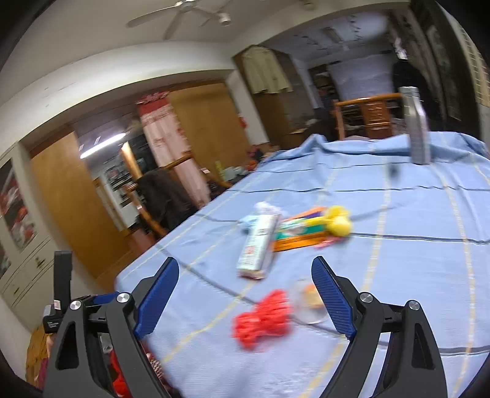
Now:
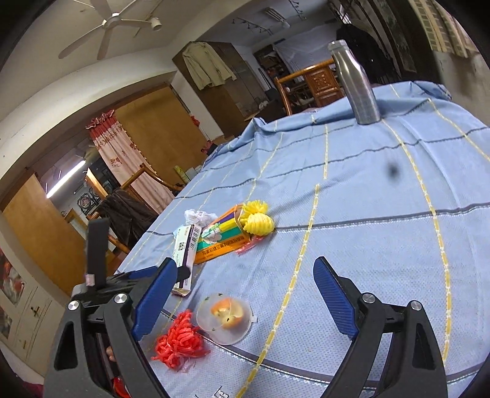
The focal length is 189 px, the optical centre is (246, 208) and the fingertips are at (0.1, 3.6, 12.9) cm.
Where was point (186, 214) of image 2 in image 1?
[259, 205]
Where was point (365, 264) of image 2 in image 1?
[419, 267]
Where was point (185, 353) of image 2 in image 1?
[270, 330]
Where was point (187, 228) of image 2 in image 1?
[269, 217]
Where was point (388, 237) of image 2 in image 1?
[434, 251]
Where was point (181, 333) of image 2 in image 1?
[275, 309]
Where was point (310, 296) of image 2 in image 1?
[378, 287]
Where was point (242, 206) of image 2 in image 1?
[327, 208]
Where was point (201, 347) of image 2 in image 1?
[284, 325]
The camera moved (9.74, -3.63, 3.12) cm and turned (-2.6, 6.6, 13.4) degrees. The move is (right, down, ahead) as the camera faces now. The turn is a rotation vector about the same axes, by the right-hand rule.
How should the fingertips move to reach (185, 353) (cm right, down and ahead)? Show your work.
In image 1: (270, 330)
Lens distortion: too large to triangulate
Depth by eye: about 14.6 cm
Right of the camera: about -6.4 cm
Down from the camera: about 15.0 cm
From the fingertips = (right, down, depth) - fingertips = (-6.4, 15.0, 14.6) - (0.1, 3.6, 12.9) = (-6.5, 11.4, 1.7) cm
Is that point where the fingertips would close? no
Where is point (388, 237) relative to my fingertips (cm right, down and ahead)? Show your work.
In image 1: (434, 251)
Lens distortion: too large to triangulate
Depth by eye: about 14.8 cm
Right of the camera: about 14.2 cm
Down from the camera: about 2.9 cm
From the fingertips = (right, down, depth) - fingertips = (14.2, 2.9, 14.8) - (0.1, 3.6, 12.9) = (14.1, -0.7, 1.9) cm
Is that point where the fingertips would close? no
